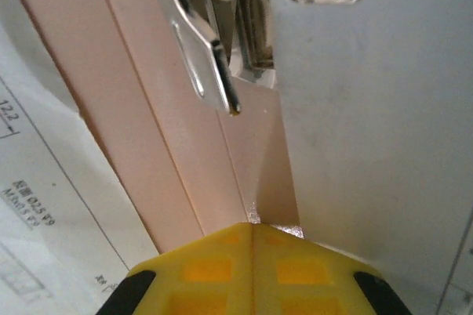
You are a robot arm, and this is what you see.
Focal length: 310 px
- How far does the metal clip seen at (x=212, y=41) lie from the point of view of this shot (centimetres)?
- Somewhere near 5.0 cm.
- What lateral offset separates the metal clip seen at (x=212, y=41) from the gripper's fingertips (centimetres)?
- Approximately 0.7 cm left.
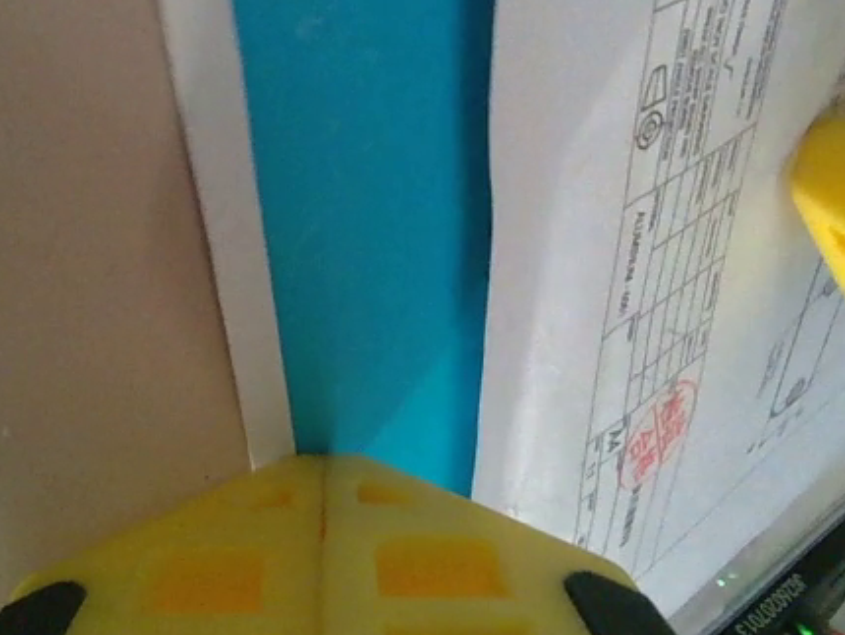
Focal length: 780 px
- How far does the narrow white strip seen at (x=197, y=130) lie from the point of view of this shot (centimetres)?
- Somewhere near 6.5 cm.
- What lateral offset separates the folder seen at (x=360, y=130) from the gripper's fingertips (centimetres)?
- Approximately 0.3 cm right.
